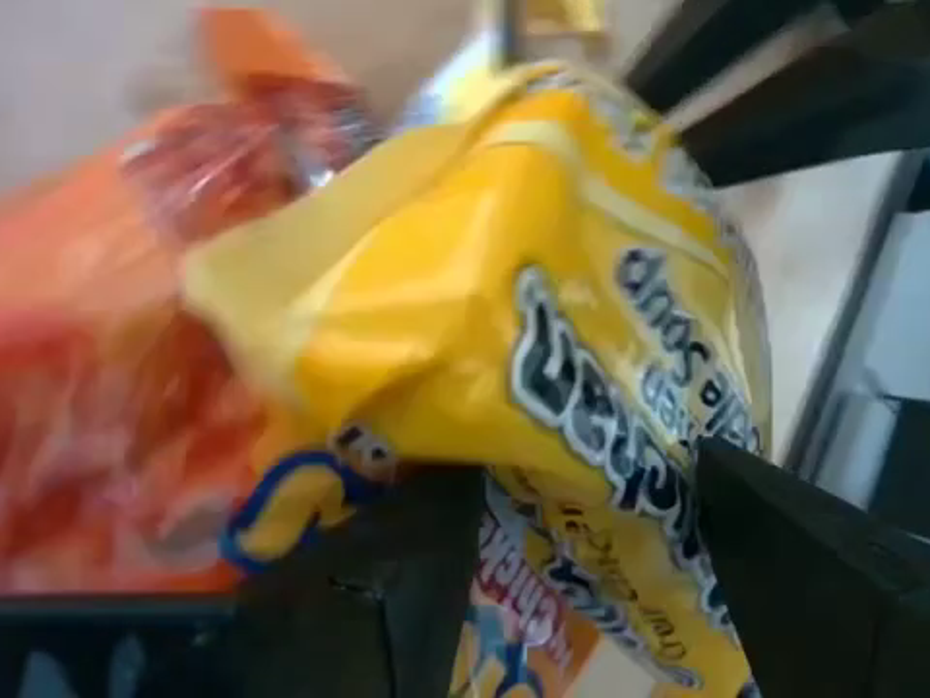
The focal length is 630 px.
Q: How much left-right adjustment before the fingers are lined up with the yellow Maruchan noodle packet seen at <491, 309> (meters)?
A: Left: 0.014 meters
